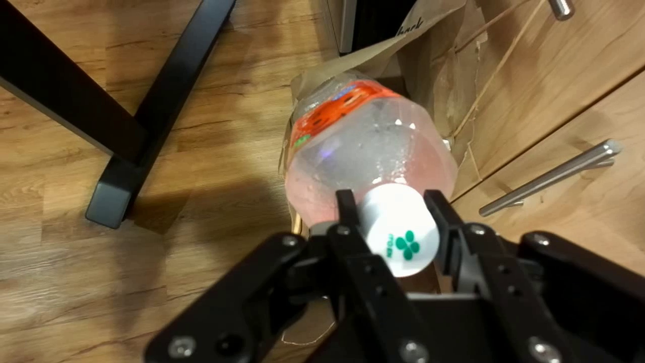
<question>Compare the depth of the bottle at [373, 135] and the cabinet handle at [554, 176]. Which is farther?</question>
<answer>the cabinet handle</answer>
<question>Please report the distance between the lens and the spot at pixel [286, 26].</question>
<answer>100.3 cm</answer>
<question>Please compute the straight-line distance between the spot at pixel [243, 327] and the bottle at [373, 135].</question>
<answer>11.9 cm</answer>
<question>Which has the lower depth value, the spot at pixel [459, 196] or the spot at pixel [111, 267]?</question>
<answer>the spot at pixel [459, 196]</answer>
<question>I'd like the distance from the camera to the spot at pixel [11, 340].</question>
<answer>77.7 cm</answer>
<question>Give me the range from the camera to the spot at pixel [243, 327].</question>
<answer>8.6 cm</answer>
<question>Looking at this photo, what's the depth of the spot at pixel [390, 156]?</question>
<answer>17.7 cm</answer>
